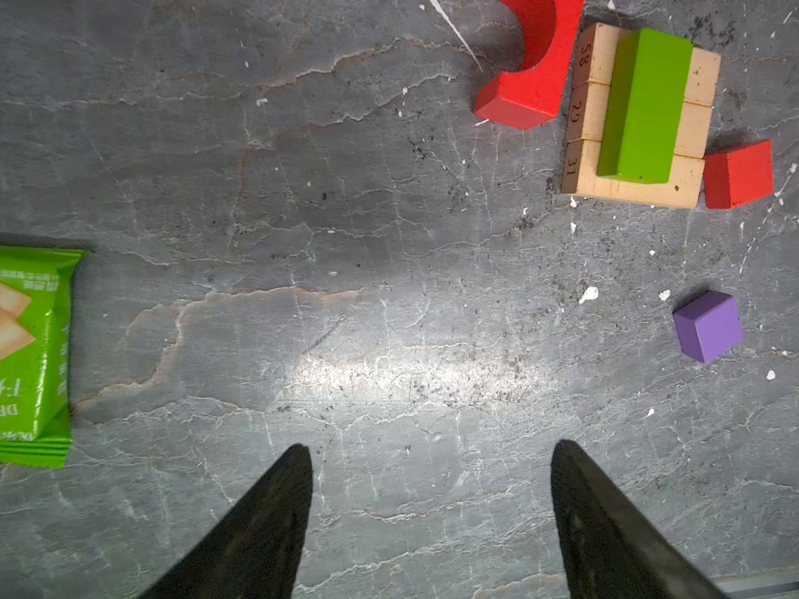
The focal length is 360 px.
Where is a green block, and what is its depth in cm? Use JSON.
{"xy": [654, 55], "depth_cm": 16.0}
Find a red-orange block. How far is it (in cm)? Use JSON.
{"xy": [738, 172], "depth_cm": 19.6}
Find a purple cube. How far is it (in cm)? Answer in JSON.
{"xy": [707, 322], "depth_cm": 20.7}
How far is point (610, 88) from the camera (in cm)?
17.2
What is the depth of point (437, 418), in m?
0.195
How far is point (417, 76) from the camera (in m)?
0.166
